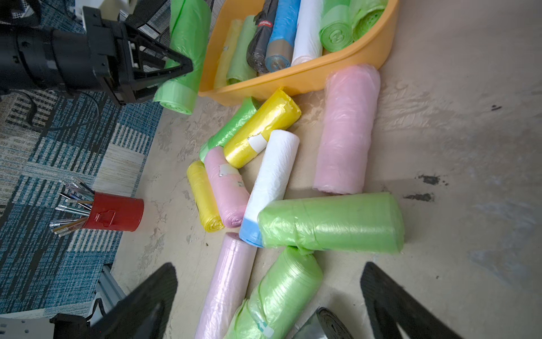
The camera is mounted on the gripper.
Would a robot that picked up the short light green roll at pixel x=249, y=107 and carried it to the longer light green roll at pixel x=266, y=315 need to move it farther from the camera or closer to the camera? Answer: closer
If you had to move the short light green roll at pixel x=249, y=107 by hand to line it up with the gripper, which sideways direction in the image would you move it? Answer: right
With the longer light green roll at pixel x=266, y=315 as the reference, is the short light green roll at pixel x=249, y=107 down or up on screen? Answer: up
